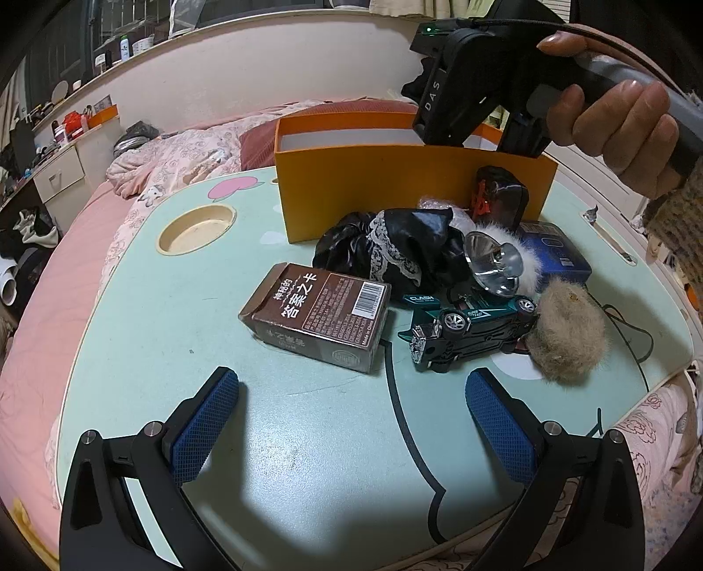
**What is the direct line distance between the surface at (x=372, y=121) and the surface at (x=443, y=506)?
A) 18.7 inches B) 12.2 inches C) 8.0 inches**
B

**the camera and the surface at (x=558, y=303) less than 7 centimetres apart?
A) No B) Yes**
A

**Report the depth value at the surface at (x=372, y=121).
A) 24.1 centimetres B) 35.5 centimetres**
A

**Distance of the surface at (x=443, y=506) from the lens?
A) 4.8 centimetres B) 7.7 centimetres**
B

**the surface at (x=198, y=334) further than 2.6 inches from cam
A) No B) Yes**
B

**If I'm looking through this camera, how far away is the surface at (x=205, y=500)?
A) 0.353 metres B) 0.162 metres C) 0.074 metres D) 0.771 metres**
C

